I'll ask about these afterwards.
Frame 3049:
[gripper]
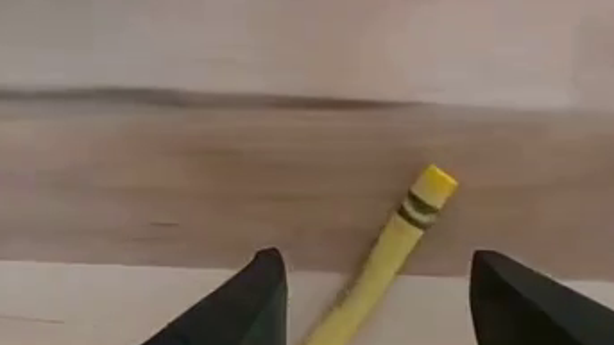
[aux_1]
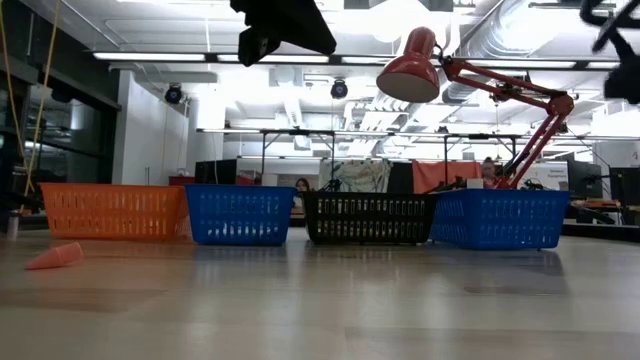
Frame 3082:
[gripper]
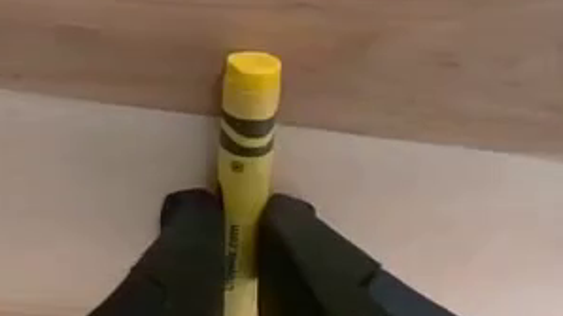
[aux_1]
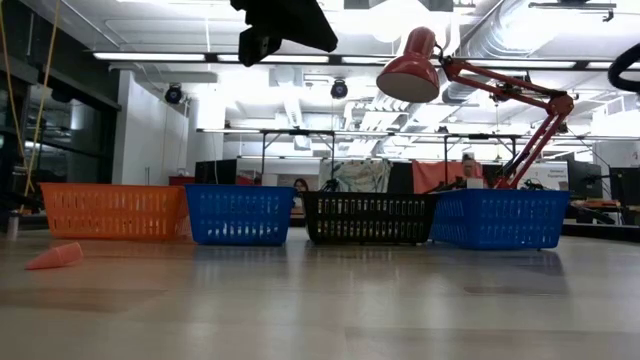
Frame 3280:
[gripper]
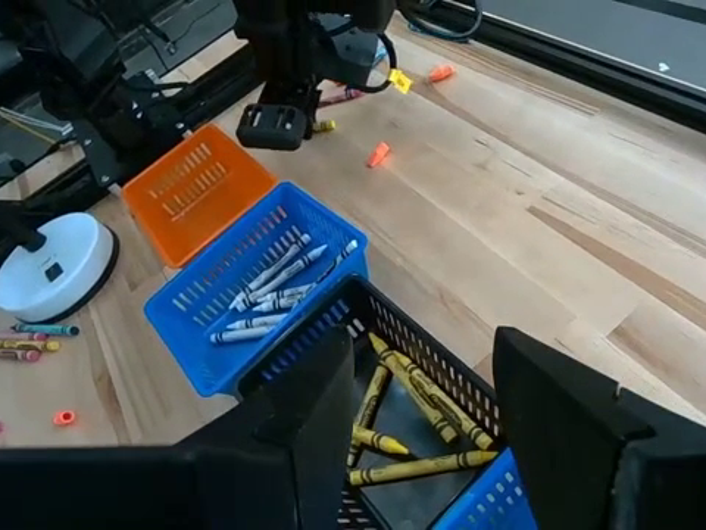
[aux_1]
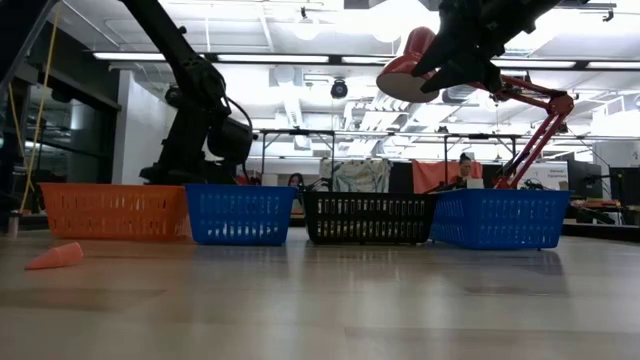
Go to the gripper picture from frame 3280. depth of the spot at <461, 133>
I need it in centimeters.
~44.7 cm.
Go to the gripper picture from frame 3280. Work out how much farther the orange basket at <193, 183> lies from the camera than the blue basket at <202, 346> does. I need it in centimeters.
~12.2 cm.
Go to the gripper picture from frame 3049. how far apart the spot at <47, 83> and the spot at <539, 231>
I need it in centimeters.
~12.3 cm.
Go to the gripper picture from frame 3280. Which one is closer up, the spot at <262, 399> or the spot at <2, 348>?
The spot at <262, 399>.
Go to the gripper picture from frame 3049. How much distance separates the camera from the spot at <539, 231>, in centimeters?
~14.3 cm.
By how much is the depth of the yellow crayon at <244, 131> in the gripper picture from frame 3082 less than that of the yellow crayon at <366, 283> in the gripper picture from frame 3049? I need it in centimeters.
6.0 cm.
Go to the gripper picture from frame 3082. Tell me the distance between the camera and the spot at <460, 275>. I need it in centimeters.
~10.7 cm.
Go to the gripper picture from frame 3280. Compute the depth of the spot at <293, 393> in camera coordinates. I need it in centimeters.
~7.1 cm.
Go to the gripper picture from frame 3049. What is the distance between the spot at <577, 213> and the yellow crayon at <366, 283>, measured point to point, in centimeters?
~5.6 cm.
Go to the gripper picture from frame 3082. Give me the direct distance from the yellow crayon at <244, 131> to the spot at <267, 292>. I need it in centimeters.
~2.4 cm.
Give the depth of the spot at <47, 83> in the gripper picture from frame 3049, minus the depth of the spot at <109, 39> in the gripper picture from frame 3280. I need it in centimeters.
-38.1 cm.
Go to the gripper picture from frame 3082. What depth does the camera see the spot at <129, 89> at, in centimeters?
~7.9 cm.
